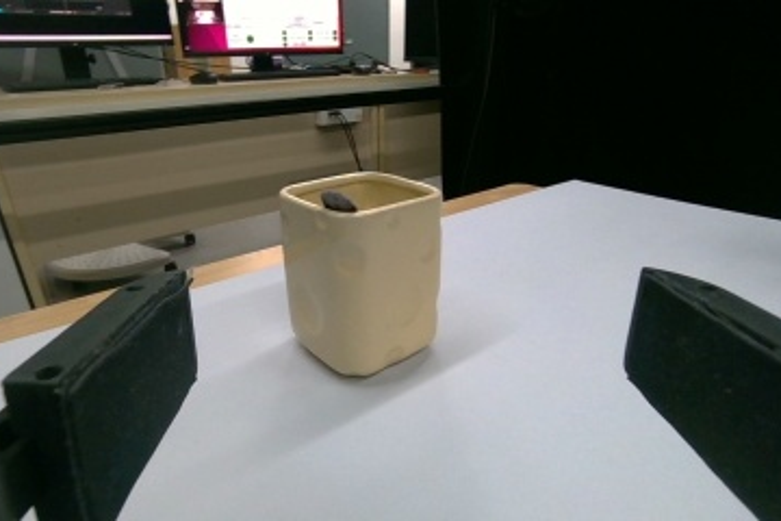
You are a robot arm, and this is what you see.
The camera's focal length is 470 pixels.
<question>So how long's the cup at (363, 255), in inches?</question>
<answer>My estimate is 5.4in.</answer>
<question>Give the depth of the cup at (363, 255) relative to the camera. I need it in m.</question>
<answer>It's about 0.252m away.</answer>
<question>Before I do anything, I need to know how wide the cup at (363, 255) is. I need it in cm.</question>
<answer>My estimate is 9.4cm.</answer>
